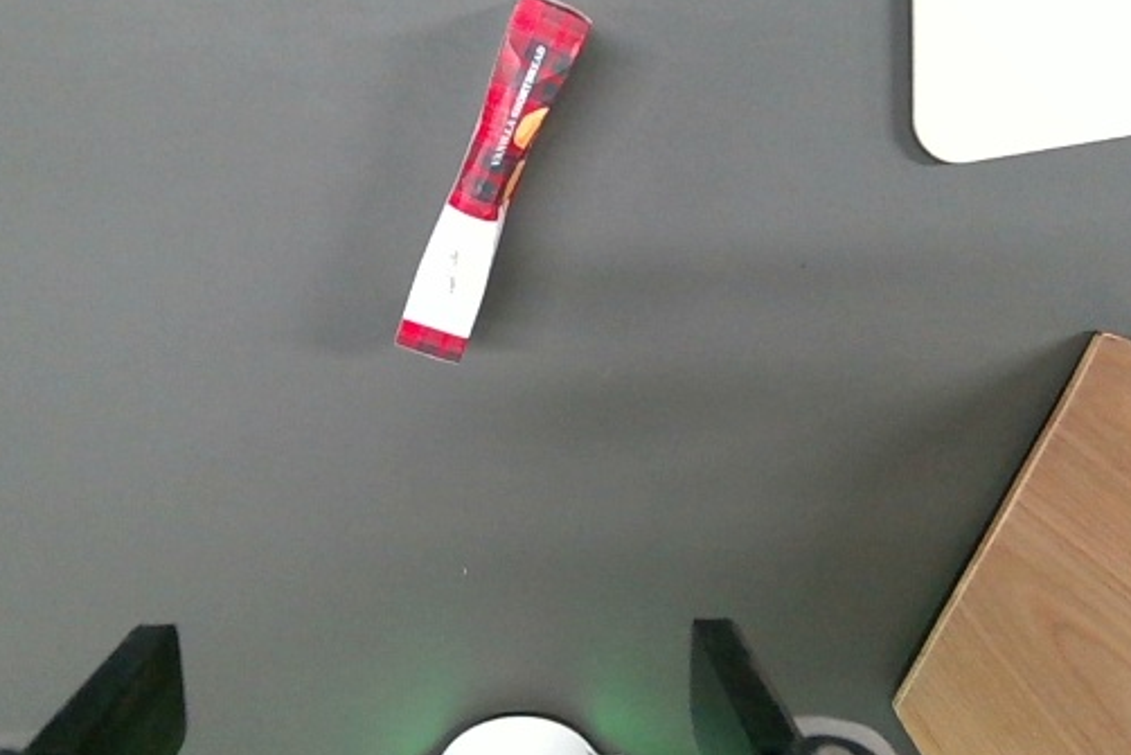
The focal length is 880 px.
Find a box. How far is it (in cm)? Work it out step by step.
Location: (490, 179)
Edges: (421, 352), (559, 2)
Apparent size = √((559 - 421)² + (352 - 2)²) = 376 px
Physical size ≈ 23.8 cm
Distance from the camera = focal length × physical size / apparent size = 880 × 23.8 / 376 = 55.7 cm
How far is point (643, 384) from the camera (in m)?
0.63
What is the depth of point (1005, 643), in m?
0.60
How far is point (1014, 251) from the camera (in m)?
0.59
